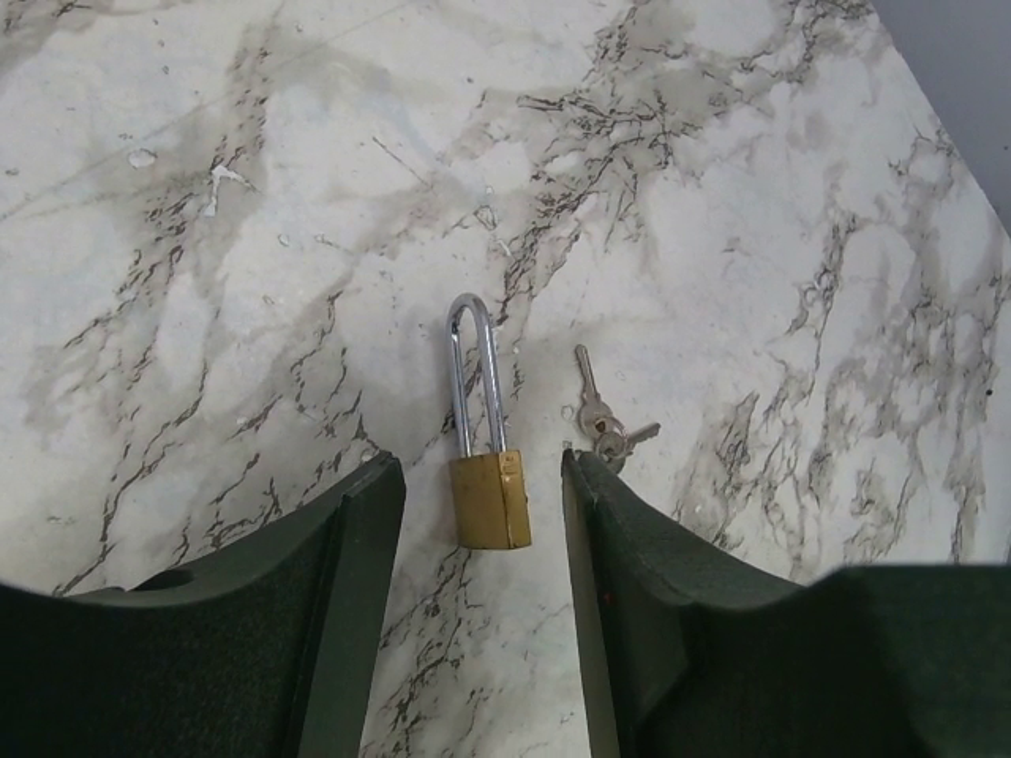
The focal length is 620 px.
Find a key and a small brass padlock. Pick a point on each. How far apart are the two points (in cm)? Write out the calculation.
Key: pixel (594, 417), depth ≈ 21.8 cm
Small brass padlock: pixel (490, 493), depth ≈ 17.1 cm
Difference in the image plane ≈ 4.0 cm
Depth difference = 21.8 - 17.1 = 4.7 cm
Total distance = √(difference in the image plane² + depth difference²) = √(4.0² + 4.7²) = 6.2 cm
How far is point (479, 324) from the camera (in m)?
0.199
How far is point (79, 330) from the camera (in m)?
0.146
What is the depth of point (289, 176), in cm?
17.9
